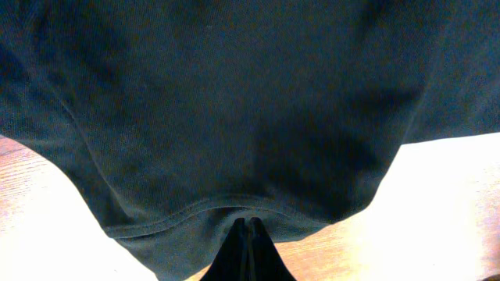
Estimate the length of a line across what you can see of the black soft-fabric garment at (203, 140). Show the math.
Actual size ≈ 25.2 cm
Endpoints: (16, 140), (426, 140)
Size in pixels = 426 - 16 = 410 px
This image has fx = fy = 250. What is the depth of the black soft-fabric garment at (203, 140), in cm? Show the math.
Depth = focal length × actual size / size in pixels = 250 × 25.2 / 410 = 15.4 cm
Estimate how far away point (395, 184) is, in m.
0.200
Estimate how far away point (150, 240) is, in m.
0.158
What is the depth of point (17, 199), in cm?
17.8
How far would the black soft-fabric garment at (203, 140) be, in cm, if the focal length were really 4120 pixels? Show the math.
Depth = focal length × actual size / size in pixels = 4120 × 25.2 / 410 = 253.2 cm
